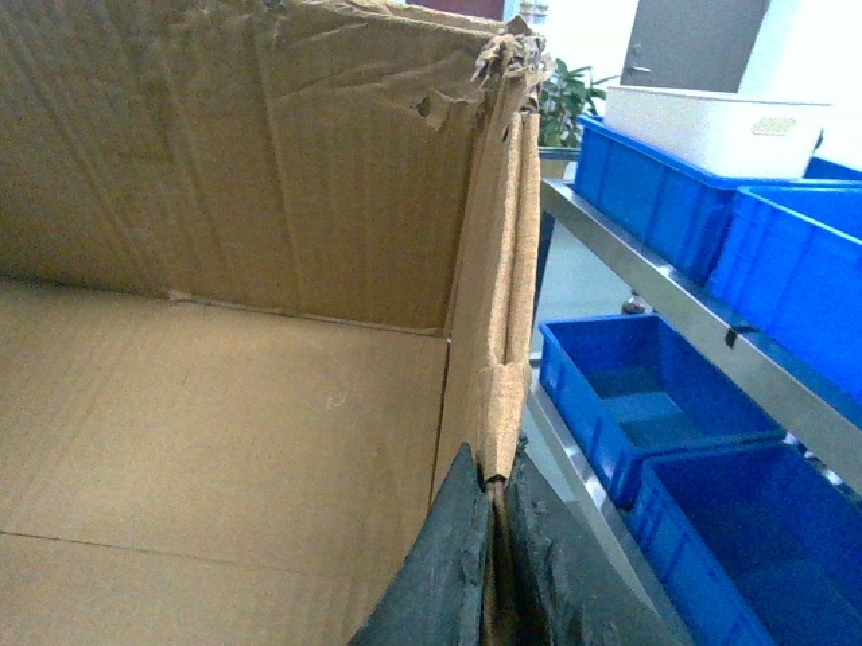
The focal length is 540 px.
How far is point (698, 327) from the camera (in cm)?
78.6
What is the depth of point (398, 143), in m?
0.233
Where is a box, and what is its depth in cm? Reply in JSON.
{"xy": [732, 135], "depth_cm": 94.5}
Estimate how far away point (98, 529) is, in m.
0.251
